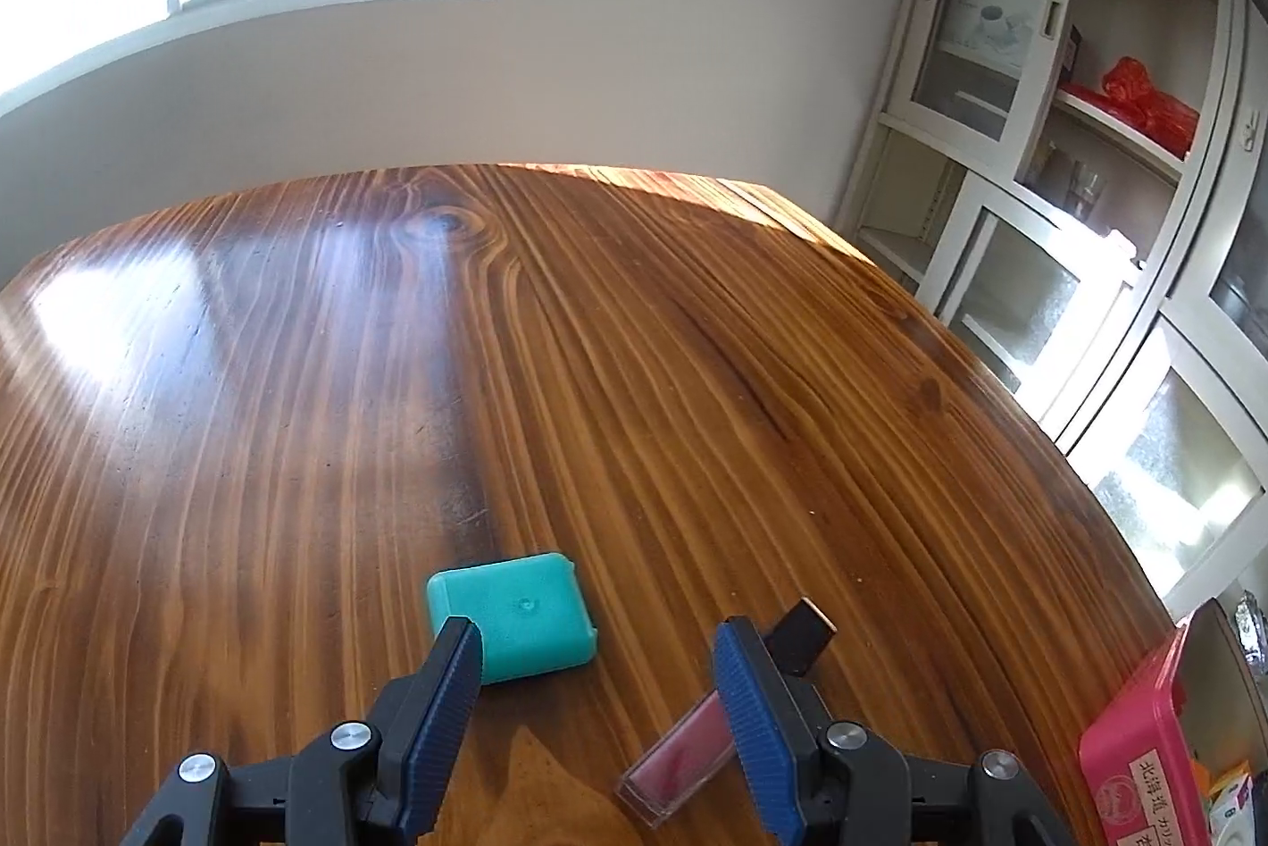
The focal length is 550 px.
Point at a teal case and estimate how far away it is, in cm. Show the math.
Pixel: (529, 610)
Opposite edges: (502, 562), (522, 676)
Size in the image = sqrt((522 - 502)^2 + (676 - 562)^2) = 116 px
Physical size ≈ 3.8 cm
Distance = focal length * physical size / size in the image = 550 * 3.8 / 116 = 18.0 cm
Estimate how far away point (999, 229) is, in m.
0.829
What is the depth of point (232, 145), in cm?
74.0
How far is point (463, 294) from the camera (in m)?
0.322
